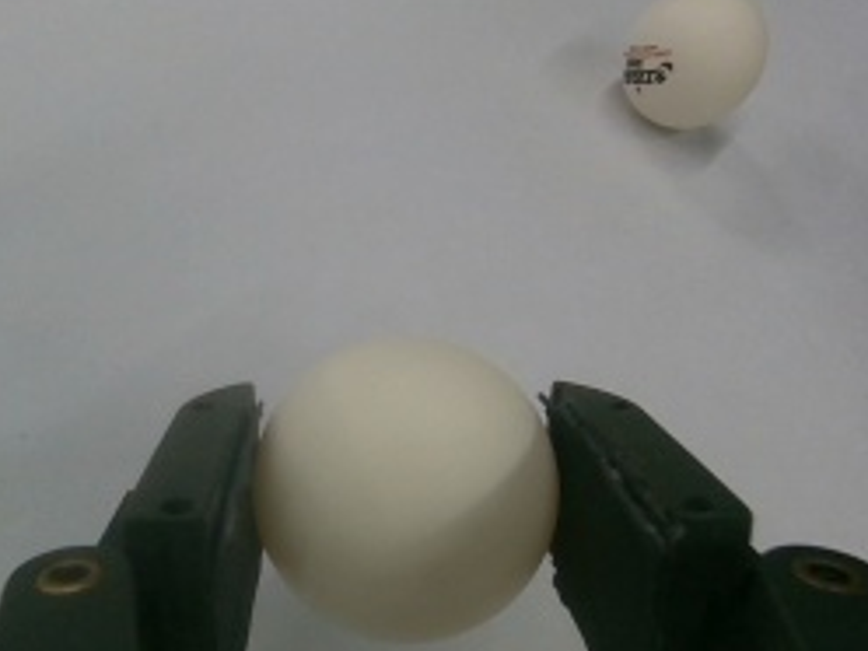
(1) How far away does the white ball at (404, 488) sit from the point where this was shot, in inches? Round it. Number only.
Solution: 3
(2) would the white ball at (404, 488) be more than 3 inches across
Answer yes or no.
Solution: No.
